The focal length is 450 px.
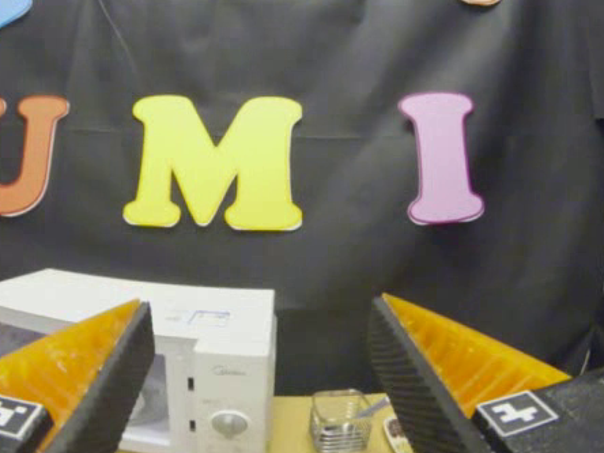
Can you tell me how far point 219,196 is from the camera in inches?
32.51

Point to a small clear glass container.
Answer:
(339, 425)

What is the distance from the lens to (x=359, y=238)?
0.85 meters

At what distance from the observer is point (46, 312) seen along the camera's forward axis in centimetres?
48.0

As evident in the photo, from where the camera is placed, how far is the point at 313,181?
0.84 m

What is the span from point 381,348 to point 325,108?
2.513ft

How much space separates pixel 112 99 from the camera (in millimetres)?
794

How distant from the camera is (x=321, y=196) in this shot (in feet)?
2.77

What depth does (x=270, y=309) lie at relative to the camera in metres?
0.62

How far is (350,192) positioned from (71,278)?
0.54m

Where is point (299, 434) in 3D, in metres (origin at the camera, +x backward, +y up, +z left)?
(-0.633, -0.385, -0.010)

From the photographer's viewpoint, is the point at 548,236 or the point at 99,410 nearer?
the point at 99,410

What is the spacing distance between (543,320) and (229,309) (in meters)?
0.76

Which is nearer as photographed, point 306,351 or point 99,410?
point 99,410

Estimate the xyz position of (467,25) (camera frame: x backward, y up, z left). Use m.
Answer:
(-0.858, 0.497, -0.401)

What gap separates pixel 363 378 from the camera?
0.87 meters

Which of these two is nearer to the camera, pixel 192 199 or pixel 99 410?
pixel 99 410

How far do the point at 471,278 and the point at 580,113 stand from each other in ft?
1.69
